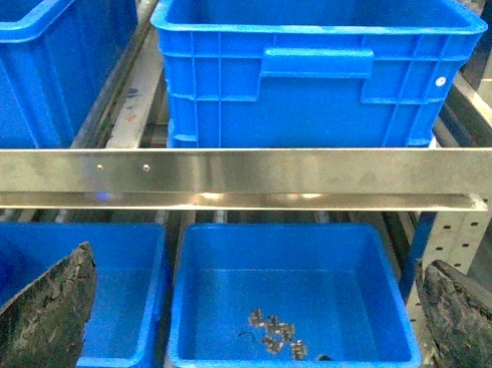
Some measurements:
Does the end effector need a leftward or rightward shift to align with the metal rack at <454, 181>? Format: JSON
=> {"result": "right"}
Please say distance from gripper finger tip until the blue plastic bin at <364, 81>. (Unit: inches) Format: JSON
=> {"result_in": 14.5}
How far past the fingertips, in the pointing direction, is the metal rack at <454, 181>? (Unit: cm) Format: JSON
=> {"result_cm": 31.4}
